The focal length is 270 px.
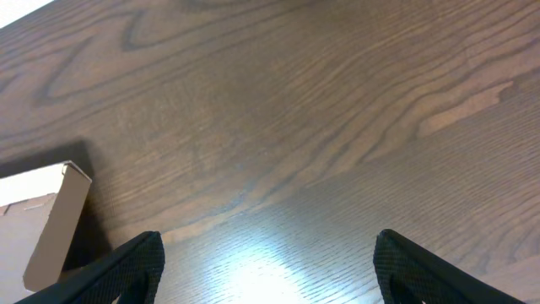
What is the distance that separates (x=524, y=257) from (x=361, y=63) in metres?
0.298

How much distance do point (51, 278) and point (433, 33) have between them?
48.7 centimetres

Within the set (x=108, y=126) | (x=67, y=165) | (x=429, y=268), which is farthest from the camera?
(x=108, y=126)

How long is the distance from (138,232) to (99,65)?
221 mm

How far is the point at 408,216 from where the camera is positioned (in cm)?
32.7

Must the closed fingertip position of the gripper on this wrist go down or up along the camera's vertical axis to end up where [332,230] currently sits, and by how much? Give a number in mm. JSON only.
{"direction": "down", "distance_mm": 62}

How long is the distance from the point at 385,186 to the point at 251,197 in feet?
0.531

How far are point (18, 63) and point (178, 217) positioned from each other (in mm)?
293

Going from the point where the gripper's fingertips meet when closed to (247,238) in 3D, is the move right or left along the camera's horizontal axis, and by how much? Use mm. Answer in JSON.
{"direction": "left", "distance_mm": 25}

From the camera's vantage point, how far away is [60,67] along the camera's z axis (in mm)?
353

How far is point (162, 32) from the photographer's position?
34.2 cm

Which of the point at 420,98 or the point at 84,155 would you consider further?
the point at 84,155

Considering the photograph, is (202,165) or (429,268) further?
(202,165)

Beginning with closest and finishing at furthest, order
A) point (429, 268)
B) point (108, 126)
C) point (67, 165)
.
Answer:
point (429, 268)
point (67, 165)
point (108, 126)

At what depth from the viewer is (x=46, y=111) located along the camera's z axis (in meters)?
0.355

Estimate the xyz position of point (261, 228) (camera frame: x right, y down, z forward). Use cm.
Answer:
(-0.7, 9.6, 34.0)

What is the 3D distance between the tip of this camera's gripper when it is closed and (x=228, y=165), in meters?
0.251

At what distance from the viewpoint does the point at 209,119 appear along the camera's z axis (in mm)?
341

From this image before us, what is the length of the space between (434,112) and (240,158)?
23.7 centimetres

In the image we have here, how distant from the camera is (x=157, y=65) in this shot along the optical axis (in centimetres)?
34.4

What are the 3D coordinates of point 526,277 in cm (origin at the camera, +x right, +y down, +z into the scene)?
(30.4, 14.8, 31.9)

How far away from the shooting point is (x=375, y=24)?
0.324 m

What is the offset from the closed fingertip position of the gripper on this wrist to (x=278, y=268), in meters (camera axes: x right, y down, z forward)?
(0.013, 0.111, 0.245)

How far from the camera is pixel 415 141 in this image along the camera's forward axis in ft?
1.064

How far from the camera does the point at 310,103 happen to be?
33.2 cm

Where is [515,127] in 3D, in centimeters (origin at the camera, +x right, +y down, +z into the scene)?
(28.9, -2.8, 31.6)
